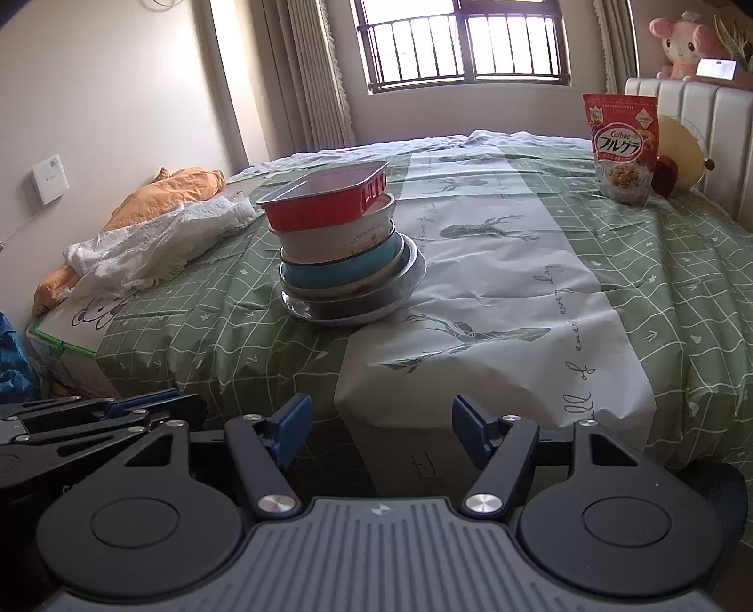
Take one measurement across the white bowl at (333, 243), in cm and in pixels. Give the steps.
Physical size ~ 12.7 cm
Edges: (282, 252), (392, 216)
Size in pixels = sqrt((392 - 282)**2 + (252 - 216)**2) = 116 px
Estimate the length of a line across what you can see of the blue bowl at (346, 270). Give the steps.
Physical size ~ 13.8 cm
Edges: (285, 282), (400, 245)
Size in pixels = sqrt((400 - 285)**2 + (282 - 245)**2) = 121 px
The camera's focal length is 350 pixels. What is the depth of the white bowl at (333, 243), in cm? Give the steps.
Depth = focal length * physical size / size in pixels = 350 * 12.7 / 116 = 38.3 cm
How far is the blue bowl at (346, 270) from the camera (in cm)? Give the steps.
Depth = focal length * physical size / size in pixels = 350 * 13.8 / 121 = 39.9 cm
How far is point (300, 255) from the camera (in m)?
0.366
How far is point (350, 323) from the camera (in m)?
0.383
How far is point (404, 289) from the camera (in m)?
0.395
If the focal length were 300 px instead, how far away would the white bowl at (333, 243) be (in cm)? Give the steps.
Depth = focal length * physical size / size in pixels = 300 * 12.7 / 116 = 32.8 cm
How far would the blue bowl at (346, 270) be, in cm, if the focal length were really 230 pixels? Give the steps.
Depth = focal length * physical size / size in pixels = 230 * 13.8 / 121 = 26.2 cm
